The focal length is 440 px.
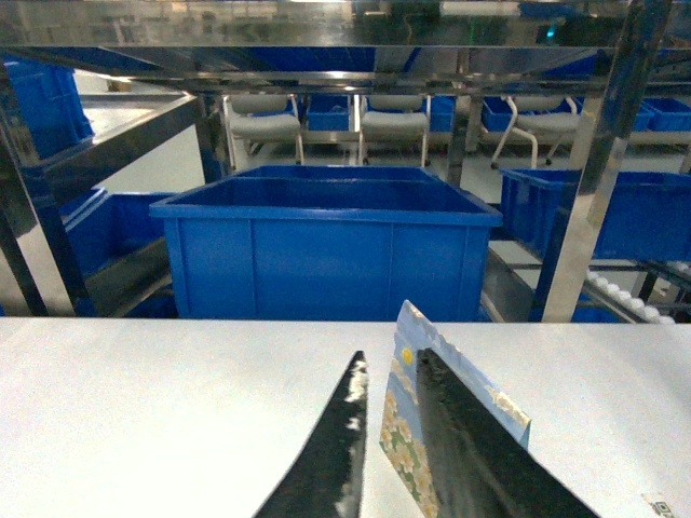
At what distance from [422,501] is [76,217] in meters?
1.296

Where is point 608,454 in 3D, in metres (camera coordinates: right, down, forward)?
(0.227, 0.168, 0.386)

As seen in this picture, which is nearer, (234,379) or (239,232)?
(234,379)

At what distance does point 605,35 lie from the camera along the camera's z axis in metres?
0.392

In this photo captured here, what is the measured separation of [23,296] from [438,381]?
66.8 centimetres

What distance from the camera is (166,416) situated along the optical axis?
1.401 ft

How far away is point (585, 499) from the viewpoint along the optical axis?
1.151ft

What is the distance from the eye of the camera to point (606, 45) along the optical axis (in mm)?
397

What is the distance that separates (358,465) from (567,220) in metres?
0.488

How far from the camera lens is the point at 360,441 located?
0.071 meters

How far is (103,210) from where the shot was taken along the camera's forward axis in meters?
1.346

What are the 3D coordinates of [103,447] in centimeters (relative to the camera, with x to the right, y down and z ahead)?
(-23.1, 16.5, 39.4)

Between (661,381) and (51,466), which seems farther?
(661,381)

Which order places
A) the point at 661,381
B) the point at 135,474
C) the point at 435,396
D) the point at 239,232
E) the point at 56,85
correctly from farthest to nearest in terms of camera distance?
the point at 56,85, the point at 239,232, the point at 661,381, the point at 135,474, the point at 435,396

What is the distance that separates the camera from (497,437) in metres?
0.071

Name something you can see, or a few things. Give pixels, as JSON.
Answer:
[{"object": "upright flower gift bag", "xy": [416, 433]}]

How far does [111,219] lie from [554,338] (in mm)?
1373

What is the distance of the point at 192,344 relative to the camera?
1.700 feet
